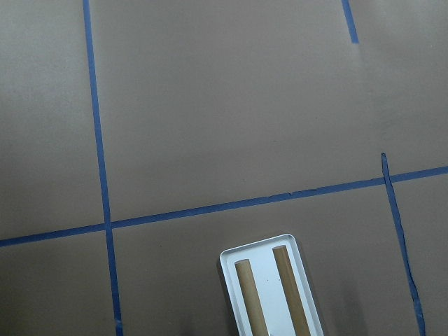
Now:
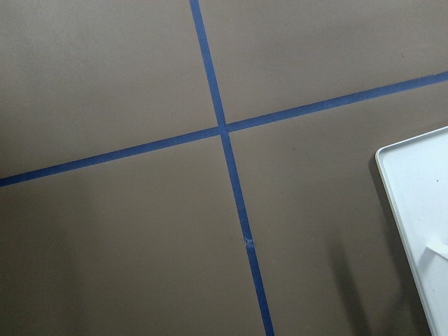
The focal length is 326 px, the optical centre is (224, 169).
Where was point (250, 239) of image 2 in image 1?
[120, 320]
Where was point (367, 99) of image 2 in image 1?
[218, 211]
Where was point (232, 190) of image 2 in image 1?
[109, 277]
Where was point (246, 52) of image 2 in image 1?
[131, 168]
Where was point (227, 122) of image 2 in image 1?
[111, 220]
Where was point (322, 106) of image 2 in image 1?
[184, 214]
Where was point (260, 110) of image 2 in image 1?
[137, 213]
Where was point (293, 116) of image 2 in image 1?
[162, 220]
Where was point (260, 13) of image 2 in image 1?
[144, 141]
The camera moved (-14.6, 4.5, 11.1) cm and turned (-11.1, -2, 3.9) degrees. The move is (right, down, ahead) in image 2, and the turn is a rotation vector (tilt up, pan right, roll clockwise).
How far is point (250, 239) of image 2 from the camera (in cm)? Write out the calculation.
Match in image 1: (120, 320)
Lens distortion: small
Corrected for the turn = (120, 320) rotated by (11.1, 2, -3.9) degrees = (147, 253)
Parallax in x = 147 − 250 = -103 px
Pixels from centre = 147 − 224 = -77 px
Depth = (focal length × move right − pixels from centre × move ahead) / parallax = (326 × (-14.6) − (-77) × 11.1) / (-103) = (-4759.6 − (-854.7)) / (-103) = -3904.9 / (-103) = 37.9 cm
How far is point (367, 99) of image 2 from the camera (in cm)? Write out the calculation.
Match in image 1: (218, 211)
Lens distortion: small
Corrected for the turn = (218, 211) rotated by (11.1, 2, -3.9) degrees = (230, 148)
Parallax in x = 230 − 367 = -137 px
Pixels from centre = 230 − 224 = 6 px
Depth = (focal length × move right − pixels from centre × move ahead) / parallax = (326 × (-14.6) − 6 × 11.1) / (-137) = (-4759.6 − 66.6) / (-137) = -4826.2 / (-137) = 35.2 cm
